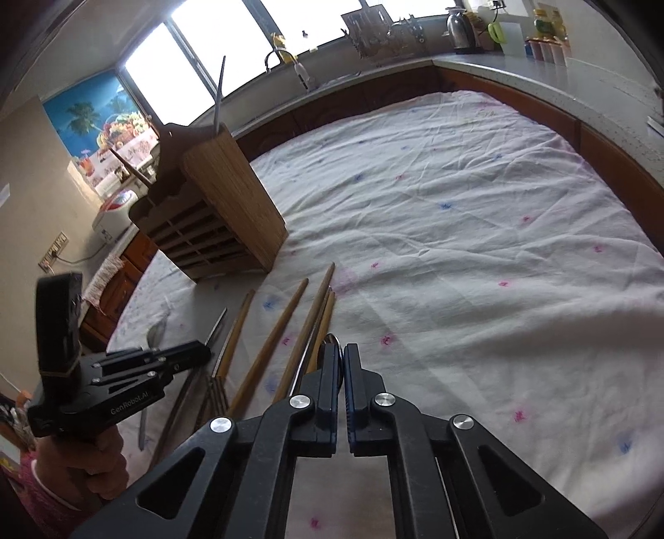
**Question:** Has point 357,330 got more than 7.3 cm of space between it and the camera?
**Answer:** yes

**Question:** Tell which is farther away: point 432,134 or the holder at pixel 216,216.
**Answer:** point 432,134

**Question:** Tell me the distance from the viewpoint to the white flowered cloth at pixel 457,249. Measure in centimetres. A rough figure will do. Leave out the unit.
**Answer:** 17

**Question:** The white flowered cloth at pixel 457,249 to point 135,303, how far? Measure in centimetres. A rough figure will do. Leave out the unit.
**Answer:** 54

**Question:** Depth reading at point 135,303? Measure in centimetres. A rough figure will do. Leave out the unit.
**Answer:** 39

